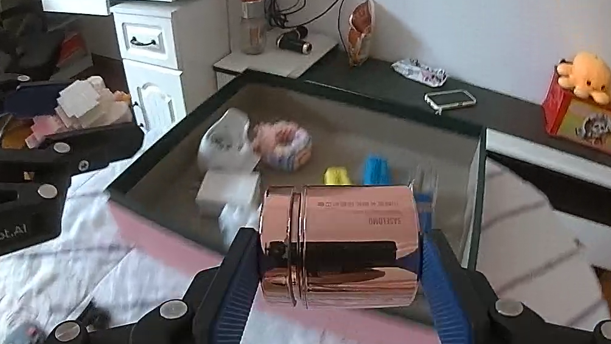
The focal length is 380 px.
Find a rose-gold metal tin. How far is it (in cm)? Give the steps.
Location: (339, 246)
Endpoints: (262, 246), (418, 246)
Apparent size = 418 - 262 = 156 px
True size ~ 4.6 cm
Depth = focal length * true size / apparent size = 380 * 4.6 / 156 = 11.2 cm
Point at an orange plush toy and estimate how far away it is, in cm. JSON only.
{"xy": [586, 76], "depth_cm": 91.1}
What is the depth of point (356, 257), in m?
0.106
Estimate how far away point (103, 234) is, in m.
0.276
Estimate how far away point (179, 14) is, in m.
0.949
